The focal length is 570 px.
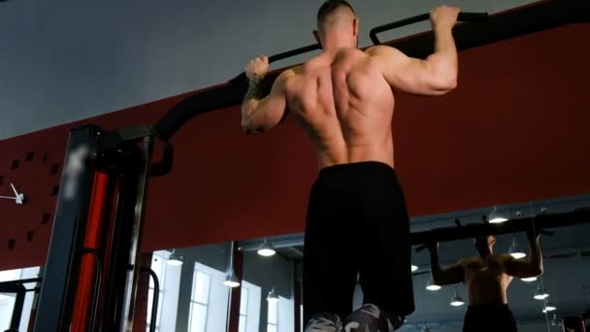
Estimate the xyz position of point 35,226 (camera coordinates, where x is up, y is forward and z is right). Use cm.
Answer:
(-43, 405, -184)

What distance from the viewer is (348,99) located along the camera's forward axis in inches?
73.1

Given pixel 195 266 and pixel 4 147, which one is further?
pixel 4 147

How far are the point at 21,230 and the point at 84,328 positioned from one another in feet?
6.73

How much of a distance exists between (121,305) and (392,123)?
5.63 feet

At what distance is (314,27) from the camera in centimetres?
367

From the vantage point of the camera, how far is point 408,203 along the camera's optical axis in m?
3.03

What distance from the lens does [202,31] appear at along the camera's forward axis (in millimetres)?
4172

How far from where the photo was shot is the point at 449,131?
3053mm

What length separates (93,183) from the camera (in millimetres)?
2600

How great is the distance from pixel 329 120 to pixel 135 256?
118 cm

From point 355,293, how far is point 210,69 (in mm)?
2430

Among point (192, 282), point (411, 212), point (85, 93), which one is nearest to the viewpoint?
point (411, 212)

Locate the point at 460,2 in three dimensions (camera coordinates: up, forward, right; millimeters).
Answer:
(929, 3246, 940)

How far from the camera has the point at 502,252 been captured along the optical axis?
270 centimetres

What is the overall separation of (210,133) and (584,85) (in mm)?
2256

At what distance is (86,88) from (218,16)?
122 cm

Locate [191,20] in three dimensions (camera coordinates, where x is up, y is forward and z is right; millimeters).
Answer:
(1085, 4270, -773)

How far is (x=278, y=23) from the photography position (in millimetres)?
3834

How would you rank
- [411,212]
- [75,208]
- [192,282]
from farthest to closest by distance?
[192,282], [411,212], [75,208]

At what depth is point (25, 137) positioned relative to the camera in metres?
4.50

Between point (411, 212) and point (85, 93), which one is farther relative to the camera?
point (85, 93)

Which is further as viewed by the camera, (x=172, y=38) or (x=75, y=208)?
(x=172, y=38)
